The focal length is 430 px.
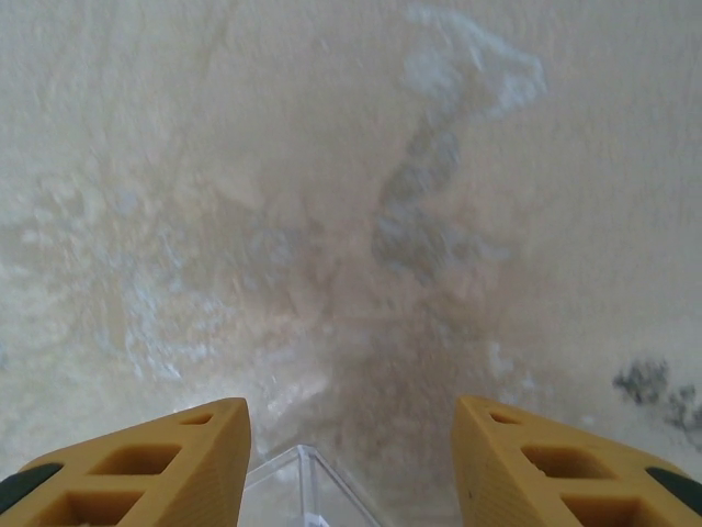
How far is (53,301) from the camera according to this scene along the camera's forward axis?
0.123m

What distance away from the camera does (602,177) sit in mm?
93

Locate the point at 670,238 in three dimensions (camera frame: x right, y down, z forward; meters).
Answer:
(0.071, -0.005, 0.095)

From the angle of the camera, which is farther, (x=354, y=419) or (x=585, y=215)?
(x=354, y=419)

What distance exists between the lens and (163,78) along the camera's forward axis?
0.101 metres

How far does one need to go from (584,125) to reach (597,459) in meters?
0.066

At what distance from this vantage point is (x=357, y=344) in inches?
4.43

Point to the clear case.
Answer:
(302, 483)

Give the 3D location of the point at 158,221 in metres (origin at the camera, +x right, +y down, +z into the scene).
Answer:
(-0.049, -0.010, 0.111)

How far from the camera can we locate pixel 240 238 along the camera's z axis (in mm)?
109

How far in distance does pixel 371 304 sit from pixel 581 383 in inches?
2.20

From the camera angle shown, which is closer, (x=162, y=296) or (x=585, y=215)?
(x=585, y=215)

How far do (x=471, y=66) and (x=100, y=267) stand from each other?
107 mm

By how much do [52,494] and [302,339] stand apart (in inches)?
2.52

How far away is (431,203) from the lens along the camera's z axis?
0.329 ft

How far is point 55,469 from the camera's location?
6.3 centimetres

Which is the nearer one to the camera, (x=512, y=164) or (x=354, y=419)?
(x=512, y=164)

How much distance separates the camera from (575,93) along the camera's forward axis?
9.0 centimetres
